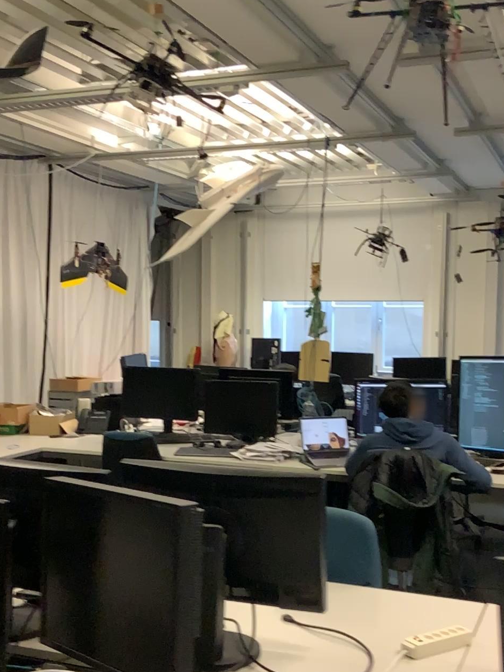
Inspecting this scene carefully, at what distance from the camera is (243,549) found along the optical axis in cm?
209

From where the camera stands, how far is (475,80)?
4410 mm

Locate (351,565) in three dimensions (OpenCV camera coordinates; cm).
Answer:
(32, 74, 270)

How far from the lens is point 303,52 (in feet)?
13.6

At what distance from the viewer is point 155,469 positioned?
2249 millimetres

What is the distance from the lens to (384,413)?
14.5 feet

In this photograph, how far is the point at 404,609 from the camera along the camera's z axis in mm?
2381

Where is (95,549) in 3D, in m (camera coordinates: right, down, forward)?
(-0.30, 0.41, 1.63)

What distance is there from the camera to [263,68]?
14.3 feet

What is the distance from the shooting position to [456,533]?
14.7ft

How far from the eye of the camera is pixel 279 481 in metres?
2.06
